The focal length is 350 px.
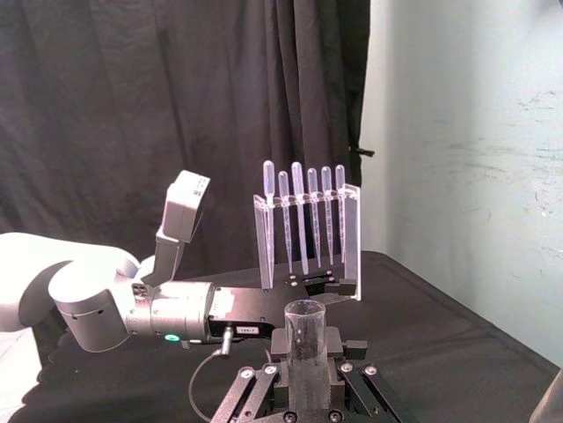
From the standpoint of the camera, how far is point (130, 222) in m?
1.116

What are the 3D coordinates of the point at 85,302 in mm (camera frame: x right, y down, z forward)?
(-180, 77, 311)

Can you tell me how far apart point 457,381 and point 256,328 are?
0.807ft

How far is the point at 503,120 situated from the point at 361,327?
558 mm

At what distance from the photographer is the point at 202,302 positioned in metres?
0.329

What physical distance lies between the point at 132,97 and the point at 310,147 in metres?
0.594

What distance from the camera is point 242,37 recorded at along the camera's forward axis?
3.404 feet

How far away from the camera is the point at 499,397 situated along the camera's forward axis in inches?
14.27

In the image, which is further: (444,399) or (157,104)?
(157,104)

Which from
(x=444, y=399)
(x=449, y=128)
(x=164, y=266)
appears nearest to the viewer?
(x=164, y=266)

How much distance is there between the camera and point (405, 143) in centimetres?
110.1

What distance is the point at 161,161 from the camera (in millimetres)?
1092

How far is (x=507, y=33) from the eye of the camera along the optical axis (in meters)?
0.696

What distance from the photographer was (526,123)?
0.684 metres

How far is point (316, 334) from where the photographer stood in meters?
0.144

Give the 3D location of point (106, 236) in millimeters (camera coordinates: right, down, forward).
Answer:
(-578, 63, 1112)

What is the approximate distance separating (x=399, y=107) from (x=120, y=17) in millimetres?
877

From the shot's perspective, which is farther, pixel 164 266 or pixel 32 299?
pixel 32 299

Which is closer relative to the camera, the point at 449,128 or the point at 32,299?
the point at 32,299

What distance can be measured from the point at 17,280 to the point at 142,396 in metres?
0.193

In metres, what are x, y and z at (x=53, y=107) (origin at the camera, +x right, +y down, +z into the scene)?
(-0.681, -0.323, 1.008)

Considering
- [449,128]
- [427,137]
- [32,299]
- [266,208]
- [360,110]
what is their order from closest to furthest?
[32,299] < [266,208] < [449,128] < [427,137] < [360,110]

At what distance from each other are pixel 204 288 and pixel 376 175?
3.603ft
